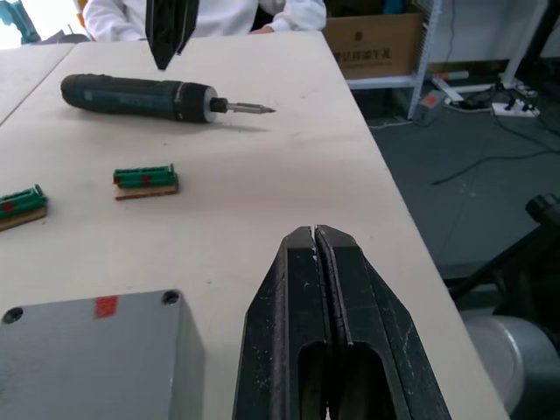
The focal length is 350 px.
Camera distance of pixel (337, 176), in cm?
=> 29.8 cm
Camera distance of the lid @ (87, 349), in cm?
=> 13.5 cm
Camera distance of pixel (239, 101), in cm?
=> 39.6 cm
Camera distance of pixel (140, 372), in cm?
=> 12.8 cm
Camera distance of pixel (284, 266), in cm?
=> 7.3 cm
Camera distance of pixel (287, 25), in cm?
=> 82.6 cm
